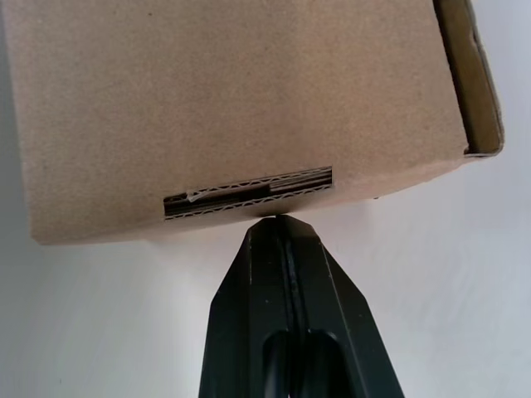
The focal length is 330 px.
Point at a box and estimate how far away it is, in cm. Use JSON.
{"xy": [232, 99], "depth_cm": 6.2}
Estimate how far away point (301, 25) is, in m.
0.065
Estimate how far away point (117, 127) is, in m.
0.061
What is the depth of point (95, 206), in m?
0.059
